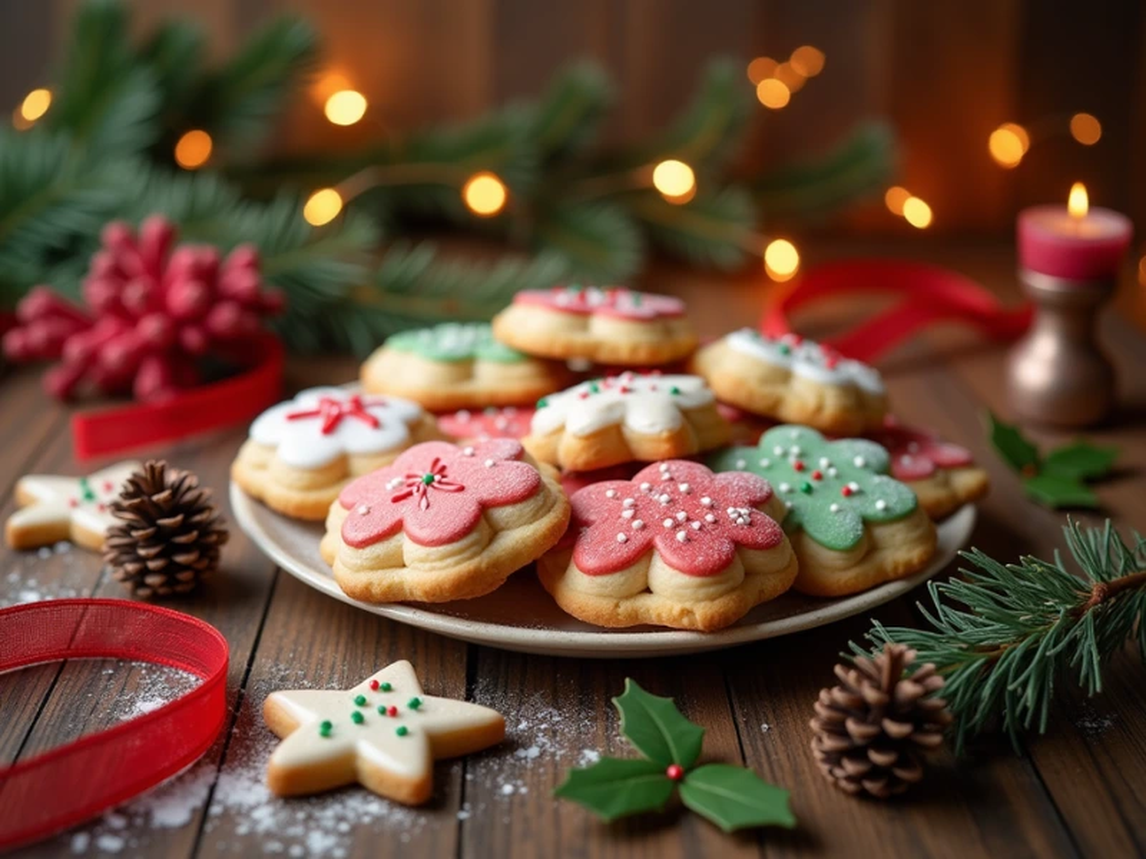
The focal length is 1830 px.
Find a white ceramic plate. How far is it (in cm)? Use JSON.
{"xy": [546, 620], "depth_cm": 54.3}
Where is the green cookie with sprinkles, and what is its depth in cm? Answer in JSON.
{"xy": [838, 508], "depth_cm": 56.9}
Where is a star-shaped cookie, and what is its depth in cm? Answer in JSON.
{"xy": [371, 736], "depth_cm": 50.0}
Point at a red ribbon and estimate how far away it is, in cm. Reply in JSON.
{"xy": [901, 317], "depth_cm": 82.9}
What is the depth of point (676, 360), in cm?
65.0
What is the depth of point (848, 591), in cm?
55.3
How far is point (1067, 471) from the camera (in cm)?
69.3
